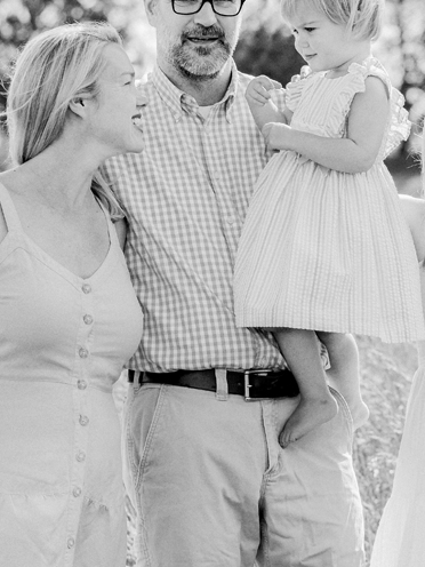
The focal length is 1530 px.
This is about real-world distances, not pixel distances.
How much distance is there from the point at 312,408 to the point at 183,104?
2.68ft

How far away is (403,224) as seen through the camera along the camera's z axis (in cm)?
384

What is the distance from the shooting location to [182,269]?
147 inches

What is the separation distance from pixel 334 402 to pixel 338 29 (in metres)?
0.94

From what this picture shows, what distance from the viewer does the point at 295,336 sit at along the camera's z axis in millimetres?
3725

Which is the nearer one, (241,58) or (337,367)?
(337,367)

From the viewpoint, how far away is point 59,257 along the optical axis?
3.43 metres

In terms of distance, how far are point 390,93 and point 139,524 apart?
125 cm

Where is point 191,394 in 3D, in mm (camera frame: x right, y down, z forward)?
(-50, 267, 3695)

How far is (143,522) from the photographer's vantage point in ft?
12.4

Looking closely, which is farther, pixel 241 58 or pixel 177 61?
pixel 241 58

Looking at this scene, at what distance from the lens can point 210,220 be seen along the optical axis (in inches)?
149

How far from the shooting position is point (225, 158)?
12.6 feet

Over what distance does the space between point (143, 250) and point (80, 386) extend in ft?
1.46

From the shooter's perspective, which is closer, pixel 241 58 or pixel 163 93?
pixel 163 93

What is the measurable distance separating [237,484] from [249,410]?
0.58ft

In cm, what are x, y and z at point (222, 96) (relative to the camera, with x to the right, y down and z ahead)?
(2, -48, 387)

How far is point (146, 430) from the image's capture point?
374cm

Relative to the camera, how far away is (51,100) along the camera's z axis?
345 cm

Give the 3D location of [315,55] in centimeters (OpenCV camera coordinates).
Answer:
(27, -58, 389)

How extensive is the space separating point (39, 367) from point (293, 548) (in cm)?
80
